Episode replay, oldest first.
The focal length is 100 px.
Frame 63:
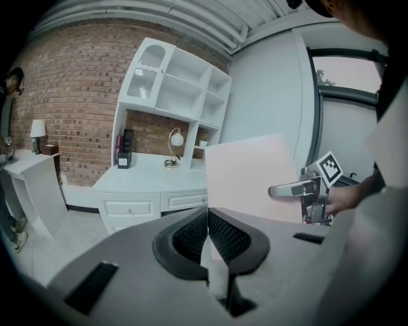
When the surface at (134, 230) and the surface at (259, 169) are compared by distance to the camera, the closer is the surface at (134, 230).
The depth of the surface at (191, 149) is 96 centimetres.
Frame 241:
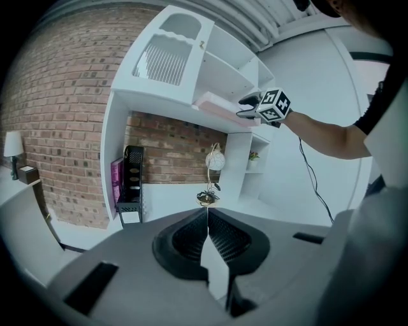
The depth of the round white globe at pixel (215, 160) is 59 centimetres.
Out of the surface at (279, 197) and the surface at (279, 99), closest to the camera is the surface at (279, 99).
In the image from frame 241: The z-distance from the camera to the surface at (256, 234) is 5 centimetres.
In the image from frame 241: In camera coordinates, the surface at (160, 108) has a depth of 40 centimetres.
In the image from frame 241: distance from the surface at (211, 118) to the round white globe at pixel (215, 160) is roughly 25 centimetres
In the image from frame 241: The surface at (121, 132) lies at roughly 37 centimetres from the camera.
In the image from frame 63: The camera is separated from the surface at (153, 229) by 6 centimetres.
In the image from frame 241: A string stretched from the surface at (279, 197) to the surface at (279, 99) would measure 79 centimetres.
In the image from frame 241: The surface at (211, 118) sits 45 centimetres from the camera.
